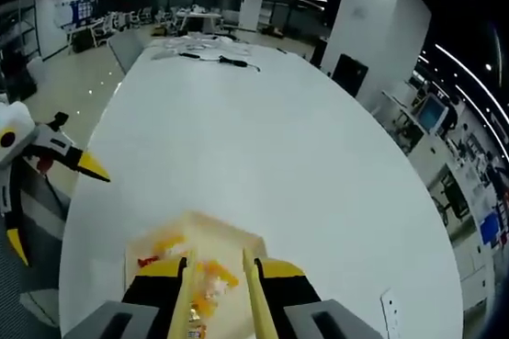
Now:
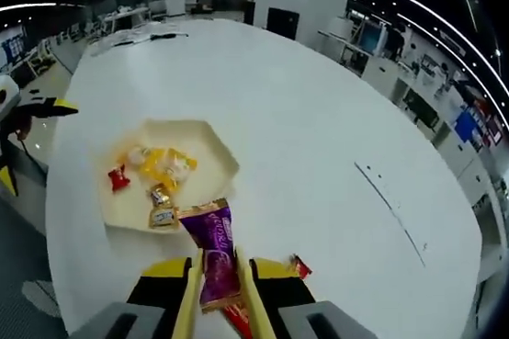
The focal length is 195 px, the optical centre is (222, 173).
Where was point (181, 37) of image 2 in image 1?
[251, 69]
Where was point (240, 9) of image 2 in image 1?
[309, 43]
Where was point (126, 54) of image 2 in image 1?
[188, 70]
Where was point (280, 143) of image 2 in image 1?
[325, 271]
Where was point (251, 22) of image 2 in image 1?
[318, 63]
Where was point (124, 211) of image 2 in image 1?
hidden
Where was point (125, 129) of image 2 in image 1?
[166, 197]
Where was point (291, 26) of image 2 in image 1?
[357, 79]
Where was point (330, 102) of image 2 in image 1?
[385, 213]
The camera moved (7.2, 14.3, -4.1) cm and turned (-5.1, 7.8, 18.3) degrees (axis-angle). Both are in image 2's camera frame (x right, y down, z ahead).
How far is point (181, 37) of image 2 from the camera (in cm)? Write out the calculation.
Same point in image 1: (251, 69)
Lens distortion: too large to triangulate
Depth ≈ 81.5 cm
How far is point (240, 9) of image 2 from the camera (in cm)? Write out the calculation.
Same point in image 1: (309, 43)
Lens distortion: too large to triangulate
Depth ≈ 430.4 cm
